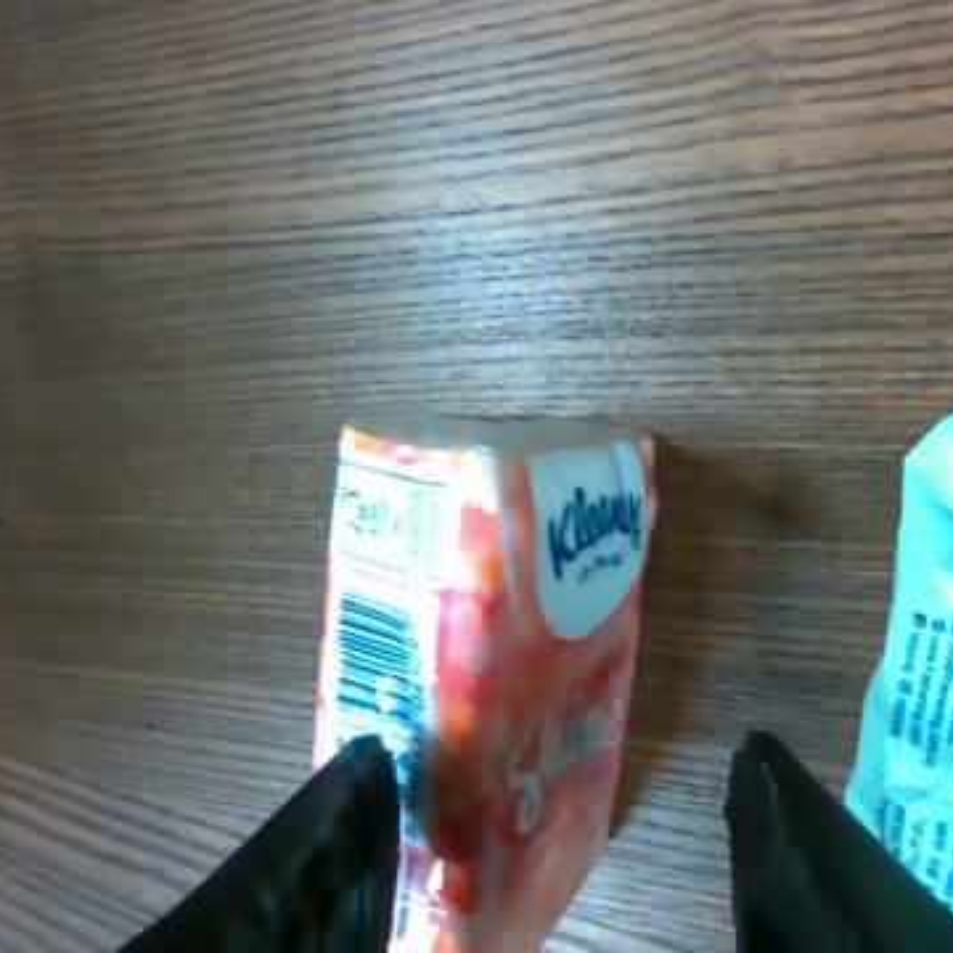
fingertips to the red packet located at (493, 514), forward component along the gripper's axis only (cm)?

About 0.8 centimetres, forward only.

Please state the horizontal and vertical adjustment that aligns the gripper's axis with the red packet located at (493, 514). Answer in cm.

The gripper should go 0.7 centimetres left and 3.0 centimetres up.

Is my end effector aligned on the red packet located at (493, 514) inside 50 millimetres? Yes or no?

Yes.

